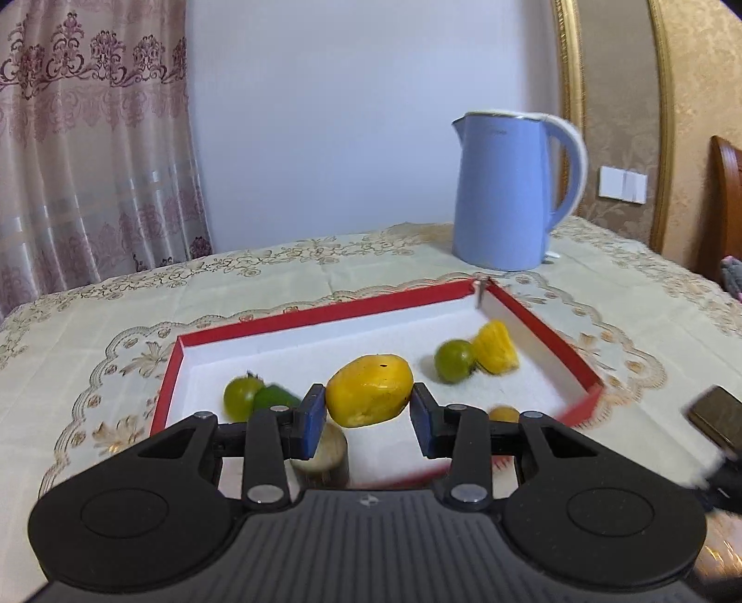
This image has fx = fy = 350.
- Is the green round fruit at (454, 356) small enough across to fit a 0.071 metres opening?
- yes
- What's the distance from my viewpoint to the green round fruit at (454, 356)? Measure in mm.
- Roughly 265 millimetres from the viewpoint.
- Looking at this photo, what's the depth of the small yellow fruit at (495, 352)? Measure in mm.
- The depth is 279 millimetres.
